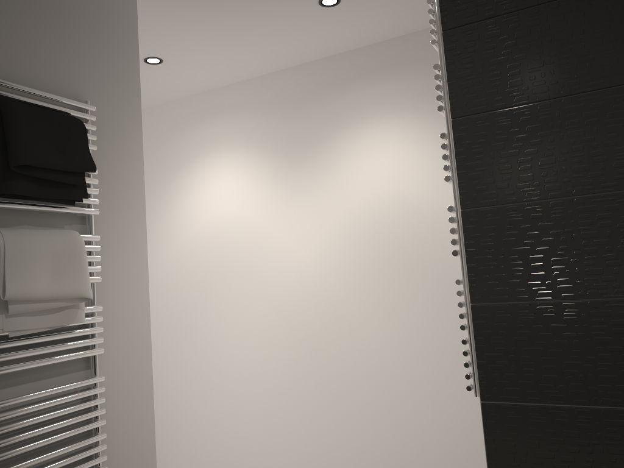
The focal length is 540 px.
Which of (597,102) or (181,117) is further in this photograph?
(181,117)

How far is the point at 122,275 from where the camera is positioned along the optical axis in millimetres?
1947

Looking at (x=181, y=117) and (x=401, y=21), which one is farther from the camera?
(x=181, y=117)

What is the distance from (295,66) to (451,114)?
1.87 metres

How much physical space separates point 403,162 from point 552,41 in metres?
1.46

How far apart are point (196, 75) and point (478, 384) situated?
2.56 metres

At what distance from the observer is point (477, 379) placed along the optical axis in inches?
64.2

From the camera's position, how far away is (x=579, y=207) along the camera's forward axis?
147cm

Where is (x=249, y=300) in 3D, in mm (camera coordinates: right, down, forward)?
(-392, 527, 3392)

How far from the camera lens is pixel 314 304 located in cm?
317

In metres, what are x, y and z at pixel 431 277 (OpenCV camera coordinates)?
(0.63, 0.32, 2.85)

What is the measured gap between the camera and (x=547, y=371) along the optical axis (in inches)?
58.4

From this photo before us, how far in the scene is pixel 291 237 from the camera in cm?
327

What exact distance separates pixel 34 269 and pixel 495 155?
137cm

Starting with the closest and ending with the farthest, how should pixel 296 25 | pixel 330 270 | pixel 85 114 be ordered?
pixel 85 114
pixel 296 25
pixel 330 270

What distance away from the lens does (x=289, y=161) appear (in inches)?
130

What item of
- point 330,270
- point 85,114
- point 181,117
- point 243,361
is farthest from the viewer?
point 181,117

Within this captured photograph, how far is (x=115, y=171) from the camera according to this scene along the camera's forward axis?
6.47 ft

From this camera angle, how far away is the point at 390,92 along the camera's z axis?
3.02 m

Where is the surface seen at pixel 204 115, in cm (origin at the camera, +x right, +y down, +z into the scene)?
(-73, -68, 365)

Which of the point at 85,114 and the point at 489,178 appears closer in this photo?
the point at 489,178

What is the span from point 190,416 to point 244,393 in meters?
0.48

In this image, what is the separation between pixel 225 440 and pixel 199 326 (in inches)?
28.7
